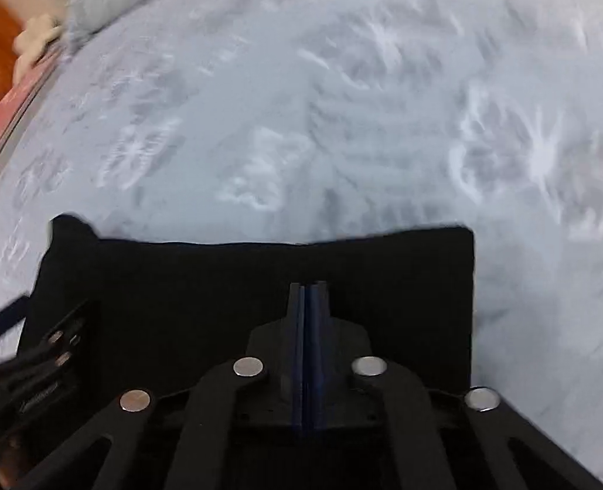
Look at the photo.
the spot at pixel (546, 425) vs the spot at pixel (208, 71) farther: the spot at pixel (208, 71)
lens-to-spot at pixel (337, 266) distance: 0.161 m
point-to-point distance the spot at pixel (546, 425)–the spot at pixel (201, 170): 0.282 m
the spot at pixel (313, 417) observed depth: 0.074 m
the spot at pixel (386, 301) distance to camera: 0.145 m
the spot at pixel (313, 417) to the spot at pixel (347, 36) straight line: 0.306 m
